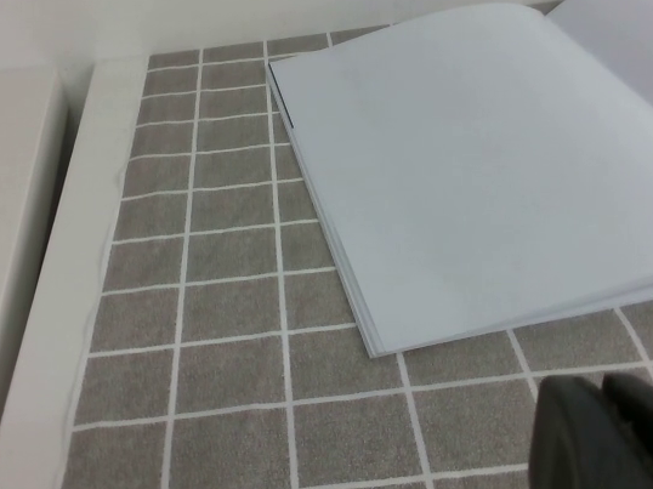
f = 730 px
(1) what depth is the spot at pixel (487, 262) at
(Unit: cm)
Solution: About 35.6 cm.
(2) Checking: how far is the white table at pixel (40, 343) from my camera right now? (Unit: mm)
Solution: About 342 mm.
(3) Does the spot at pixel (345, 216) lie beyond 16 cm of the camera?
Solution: Yes.
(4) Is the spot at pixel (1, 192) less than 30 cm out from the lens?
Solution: No.
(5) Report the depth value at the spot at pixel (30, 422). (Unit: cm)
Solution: About 30.8 cm.
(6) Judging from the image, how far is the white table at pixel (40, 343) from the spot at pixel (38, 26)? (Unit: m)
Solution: About 0.298 m.
